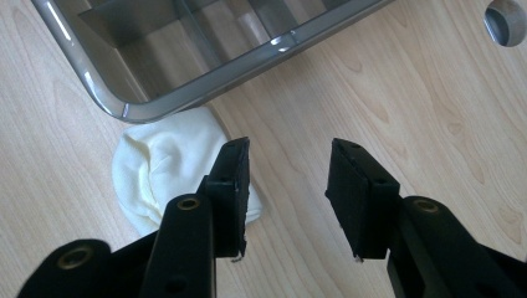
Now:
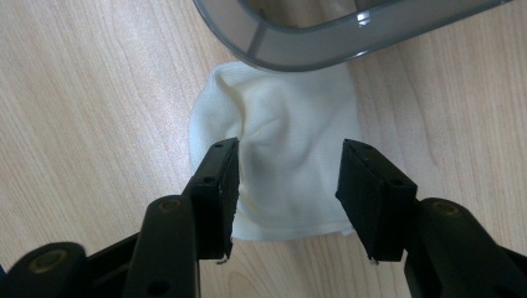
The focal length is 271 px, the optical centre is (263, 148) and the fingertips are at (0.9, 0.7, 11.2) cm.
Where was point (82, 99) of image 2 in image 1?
[35, 171]
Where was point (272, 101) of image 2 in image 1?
[166, 145]
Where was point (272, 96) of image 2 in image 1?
[165, 142]
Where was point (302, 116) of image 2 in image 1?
[190, 152]
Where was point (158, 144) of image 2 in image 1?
[96, 193]
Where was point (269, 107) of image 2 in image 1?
[163, 149]
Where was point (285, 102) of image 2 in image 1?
[175, 145]
